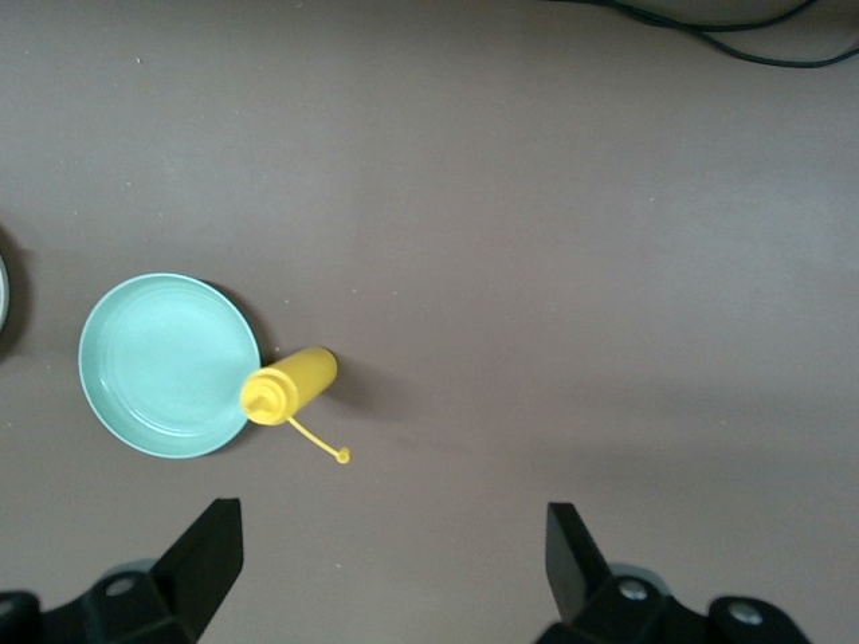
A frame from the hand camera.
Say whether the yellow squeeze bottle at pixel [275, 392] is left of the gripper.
yes
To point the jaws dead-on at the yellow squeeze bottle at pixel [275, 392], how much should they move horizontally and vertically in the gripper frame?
left 111 mm, down 23 mm
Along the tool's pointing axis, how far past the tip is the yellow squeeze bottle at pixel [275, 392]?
247 mm
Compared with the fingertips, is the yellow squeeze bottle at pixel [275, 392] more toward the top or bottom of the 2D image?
top
